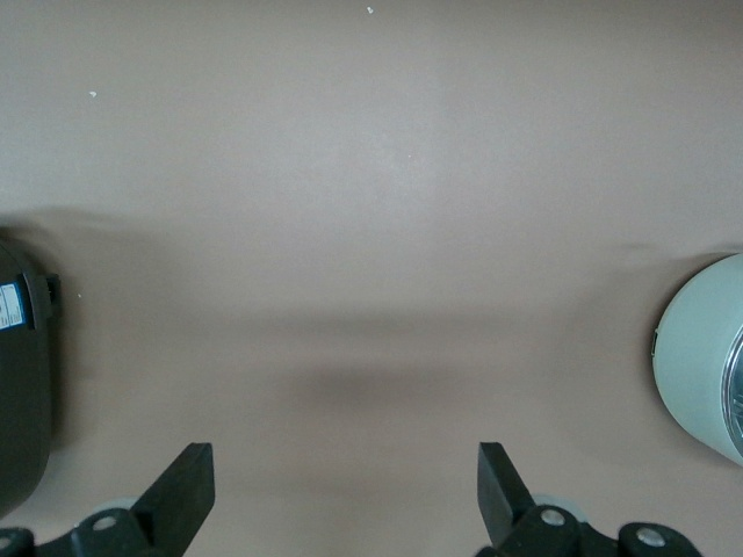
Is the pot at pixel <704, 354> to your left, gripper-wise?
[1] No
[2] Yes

[1]

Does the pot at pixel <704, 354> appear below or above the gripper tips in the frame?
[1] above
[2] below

[1]

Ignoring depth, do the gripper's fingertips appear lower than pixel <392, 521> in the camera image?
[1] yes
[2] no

[2]

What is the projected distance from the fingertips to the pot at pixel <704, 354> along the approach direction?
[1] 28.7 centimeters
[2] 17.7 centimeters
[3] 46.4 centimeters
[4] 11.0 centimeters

[1]

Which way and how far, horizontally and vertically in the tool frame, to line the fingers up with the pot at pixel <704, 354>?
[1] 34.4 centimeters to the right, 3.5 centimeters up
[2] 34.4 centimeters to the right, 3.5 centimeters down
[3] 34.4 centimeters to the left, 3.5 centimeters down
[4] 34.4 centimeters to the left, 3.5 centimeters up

[2]

